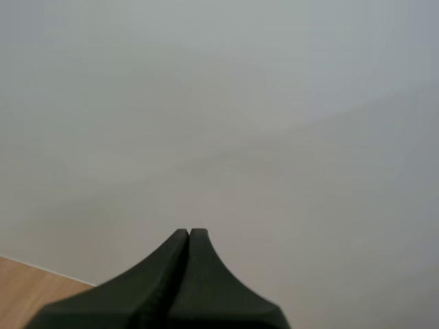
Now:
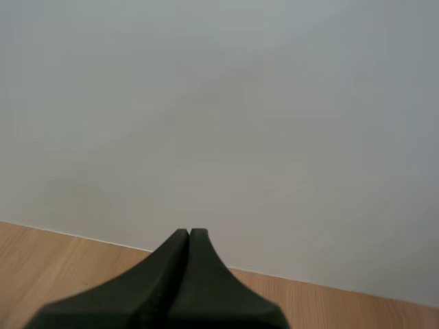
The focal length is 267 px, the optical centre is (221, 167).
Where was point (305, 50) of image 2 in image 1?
[285, 147]
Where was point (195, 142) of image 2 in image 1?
[182, 205]
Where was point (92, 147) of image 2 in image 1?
[86, 195]
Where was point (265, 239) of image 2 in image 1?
hidden
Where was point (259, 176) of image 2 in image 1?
[236, 241]
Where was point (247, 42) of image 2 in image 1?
[238, 133]
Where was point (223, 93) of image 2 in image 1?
[212, 169]
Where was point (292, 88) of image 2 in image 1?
[272, 174]
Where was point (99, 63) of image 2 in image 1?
[106, 128]
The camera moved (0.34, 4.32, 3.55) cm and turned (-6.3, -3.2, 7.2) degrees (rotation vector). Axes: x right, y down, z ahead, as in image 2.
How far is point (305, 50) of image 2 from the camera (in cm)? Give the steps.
In image 1: (285, 147)
Lens distortion: small
Corrected for the turn = (285, 147) rotated by (6.3, 3.2, -7.2) degrees = (297, 108)
Parallax in y = 108 - 50 = 58 px
Pixels from centre = 108 - 167 = -59 px
Depth = (focal length * move down - pixels from centre * move ahead) / parallax = (267 * 4.32 - (-59) * 3.55) / 58 = (1153.44 - (-209.45)) / 58 = 1362.89 / 58 = 23.5 cm
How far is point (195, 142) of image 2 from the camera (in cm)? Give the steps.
In image 1: (182, 205)
Lens distortion: small
Corrected for the turn = (182, 205) rotated by (6.3, 3.2, -7.2) degrees = (201, 179)
Parallax in y = 179 - 142 = 37 px
Pixels from centre = 179 - 167 = 12 px
Depth = (focal length * move down - pixels from centre * move ahead) / parallax = (267 * 4.32 - 12 * 3.55) / 37 = (1153.44 - 42.6) / 37 = 1110.84 / 37 = 30.0 cm
